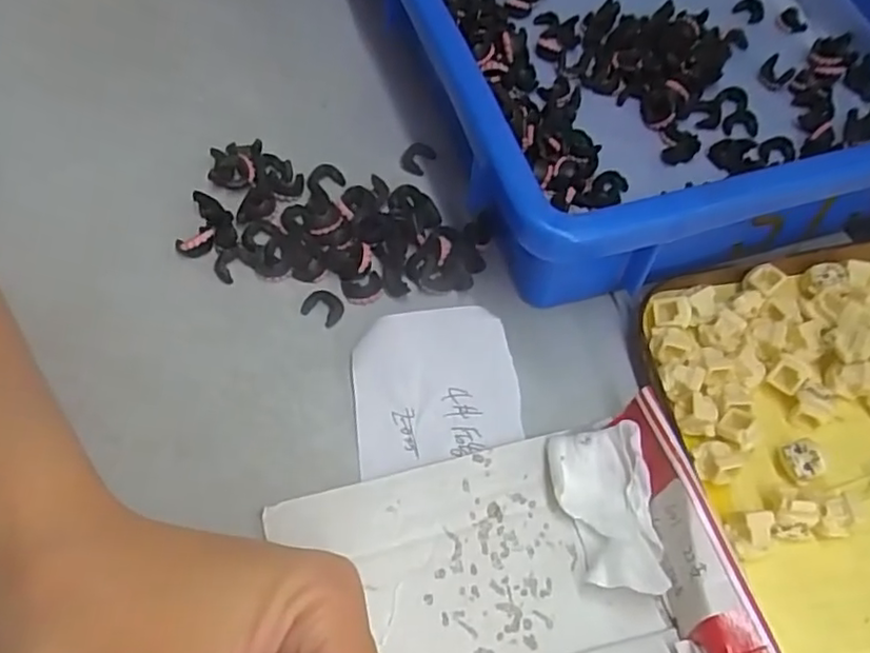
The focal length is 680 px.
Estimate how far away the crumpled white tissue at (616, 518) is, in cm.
22.4
